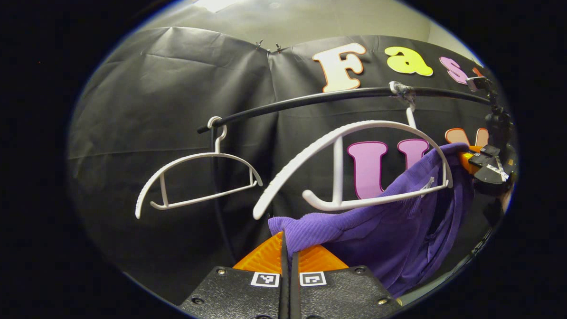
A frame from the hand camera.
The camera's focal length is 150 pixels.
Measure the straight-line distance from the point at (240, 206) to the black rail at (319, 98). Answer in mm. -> 447
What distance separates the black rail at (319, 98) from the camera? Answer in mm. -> 209
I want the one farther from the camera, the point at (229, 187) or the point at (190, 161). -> point at (229, 187)
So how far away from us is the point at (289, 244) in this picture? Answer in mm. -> 103
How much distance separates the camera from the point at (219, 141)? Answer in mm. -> 308
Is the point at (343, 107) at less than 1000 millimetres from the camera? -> yes
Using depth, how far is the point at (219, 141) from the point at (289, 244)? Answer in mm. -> 278
